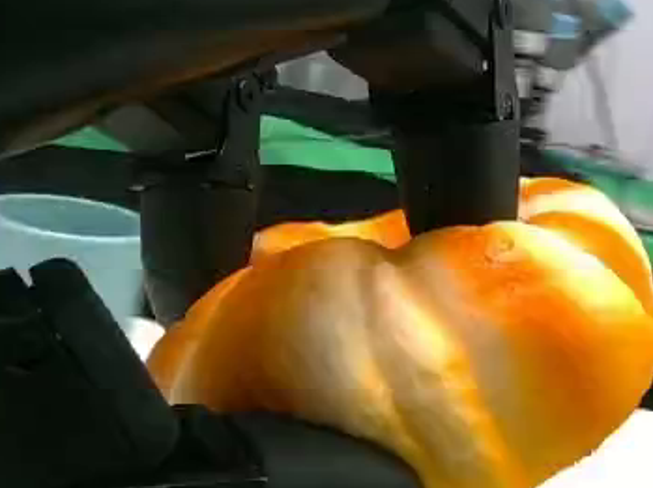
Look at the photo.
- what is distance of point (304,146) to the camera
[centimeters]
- 92.8 centimeters
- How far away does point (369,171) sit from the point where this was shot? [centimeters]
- 85.6 centimeters
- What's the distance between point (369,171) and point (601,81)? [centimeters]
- 143.8 centimeters
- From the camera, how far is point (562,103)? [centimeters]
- 200.3 centimeters
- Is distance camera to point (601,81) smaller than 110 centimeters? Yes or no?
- No
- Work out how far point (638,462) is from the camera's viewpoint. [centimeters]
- 47.5 centimeters
